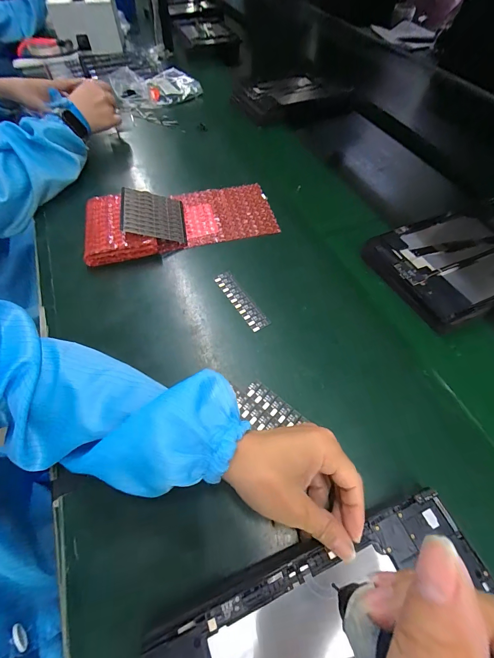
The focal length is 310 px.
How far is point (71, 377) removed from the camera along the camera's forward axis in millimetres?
246

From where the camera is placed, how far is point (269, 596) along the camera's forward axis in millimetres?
214

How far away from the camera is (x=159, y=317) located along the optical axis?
1.204ft

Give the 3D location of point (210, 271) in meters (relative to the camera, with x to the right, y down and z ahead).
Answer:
(-0.048, -0.075, 0.401)

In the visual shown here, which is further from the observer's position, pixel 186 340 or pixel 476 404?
pixel 476 404

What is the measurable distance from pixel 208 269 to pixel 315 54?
1312 mm

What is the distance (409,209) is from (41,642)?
74.0cm

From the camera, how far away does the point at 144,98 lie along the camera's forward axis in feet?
2.10

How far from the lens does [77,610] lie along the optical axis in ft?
0.76

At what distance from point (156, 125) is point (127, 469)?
2.170 ft

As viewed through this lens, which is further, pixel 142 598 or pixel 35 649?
pixel 35 649

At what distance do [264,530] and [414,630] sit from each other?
0.19 metres

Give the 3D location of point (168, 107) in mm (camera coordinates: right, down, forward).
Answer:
(-168, -477, 658)

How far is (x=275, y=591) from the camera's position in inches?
8.50

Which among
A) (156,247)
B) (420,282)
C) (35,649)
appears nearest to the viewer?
(35,649)

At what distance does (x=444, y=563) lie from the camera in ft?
0.32

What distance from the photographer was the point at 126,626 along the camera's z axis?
0.22 meters

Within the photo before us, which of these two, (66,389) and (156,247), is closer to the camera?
(66,389)

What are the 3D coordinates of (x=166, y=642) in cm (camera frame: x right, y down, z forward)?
(-5.3, 20.8, 20.3)

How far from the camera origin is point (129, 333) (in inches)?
14.07

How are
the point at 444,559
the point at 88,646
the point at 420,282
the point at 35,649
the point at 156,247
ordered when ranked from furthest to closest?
the point at 156,247 → the point at 420,282 → the point at 35,649 → the point at 88,646 → the point at 444,559

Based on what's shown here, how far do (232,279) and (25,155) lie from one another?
0.36m

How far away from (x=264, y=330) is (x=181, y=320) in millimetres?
100
